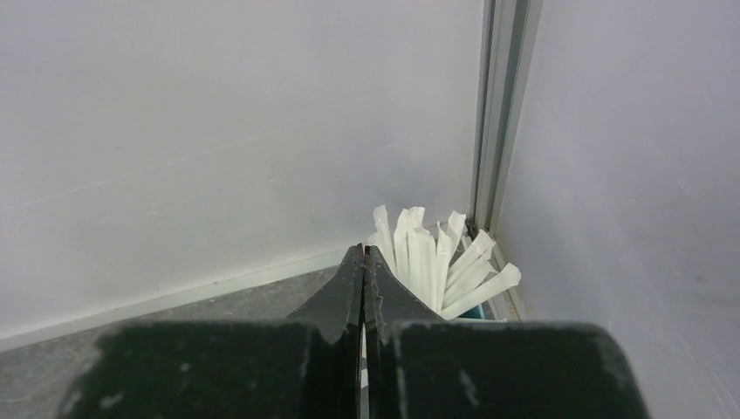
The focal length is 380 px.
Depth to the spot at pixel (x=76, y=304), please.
53.3 cm.
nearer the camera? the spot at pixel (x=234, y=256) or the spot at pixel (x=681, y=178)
The spot at pixel (x=681, y=178).
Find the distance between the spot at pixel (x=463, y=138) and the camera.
39.6 cm.
